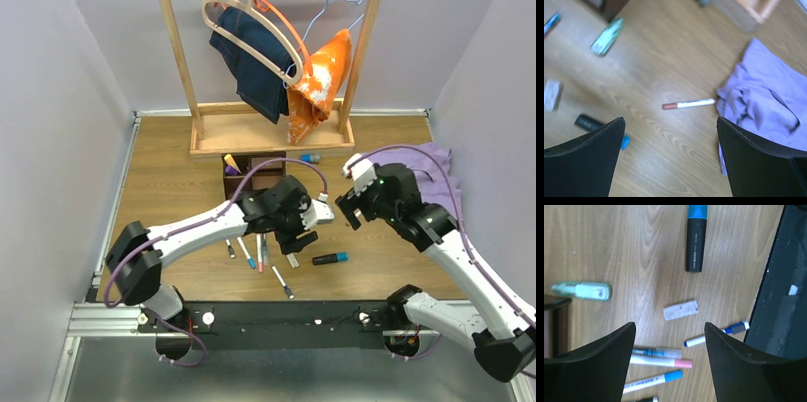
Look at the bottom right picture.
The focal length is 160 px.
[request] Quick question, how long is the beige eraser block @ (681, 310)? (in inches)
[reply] 2.2 inches
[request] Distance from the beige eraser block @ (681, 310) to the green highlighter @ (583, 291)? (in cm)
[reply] 14.9 centimetres
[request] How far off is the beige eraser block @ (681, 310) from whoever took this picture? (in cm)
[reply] 25.0 centimetres
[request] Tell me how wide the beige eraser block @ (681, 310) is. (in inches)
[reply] 0.8 inches
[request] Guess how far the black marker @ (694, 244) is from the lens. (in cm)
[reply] 22.7 centimetres
